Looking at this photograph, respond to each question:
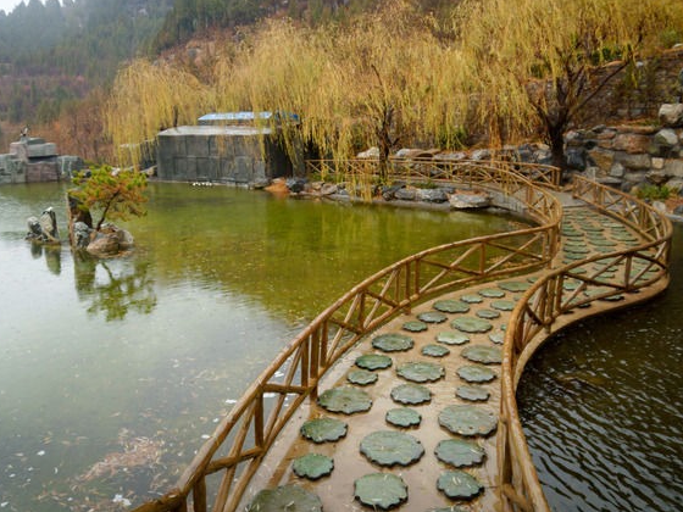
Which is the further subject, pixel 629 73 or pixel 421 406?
pixel 629 73

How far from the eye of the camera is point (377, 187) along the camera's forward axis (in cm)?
1878

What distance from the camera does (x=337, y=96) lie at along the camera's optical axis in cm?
1848

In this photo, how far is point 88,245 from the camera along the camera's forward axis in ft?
40.8

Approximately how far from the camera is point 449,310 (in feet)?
24.8

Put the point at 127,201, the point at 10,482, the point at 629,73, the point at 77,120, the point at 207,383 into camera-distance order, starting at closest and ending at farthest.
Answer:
the point at 10,482
the point at 207,383
the point at 127,201
the point at 629,73
the point at 77,120

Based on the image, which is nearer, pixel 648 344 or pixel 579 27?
pixel 648 344

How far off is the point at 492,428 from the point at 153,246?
10399 mm

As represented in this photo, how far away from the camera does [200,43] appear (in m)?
66.6

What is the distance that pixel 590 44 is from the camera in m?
16.3

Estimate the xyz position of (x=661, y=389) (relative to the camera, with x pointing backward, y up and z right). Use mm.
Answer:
(-5605, -1465, 3513)

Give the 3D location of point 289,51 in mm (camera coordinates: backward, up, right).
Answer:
(-20556, 8421, -2144)

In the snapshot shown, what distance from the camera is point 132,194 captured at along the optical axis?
13.1 m

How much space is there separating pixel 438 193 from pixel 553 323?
10843 mm

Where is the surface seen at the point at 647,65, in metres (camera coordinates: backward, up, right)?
(-17.84, 6.72, 10.74)

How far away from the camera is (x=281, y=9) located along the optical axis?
64192 millimetres

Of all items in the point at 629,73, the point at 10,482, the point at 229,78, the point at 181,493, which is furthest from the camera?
the point at 229,78

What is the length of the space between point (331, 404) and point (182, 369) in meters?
2.24

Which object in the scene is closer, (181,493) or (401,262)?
(181,493)

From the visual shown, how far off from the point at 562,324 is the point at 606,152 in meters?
12.7

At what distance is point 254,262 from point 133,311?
3257mm

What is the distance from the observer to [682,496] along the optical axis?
13.3 ft

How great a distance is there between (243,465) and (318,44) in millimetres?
19481
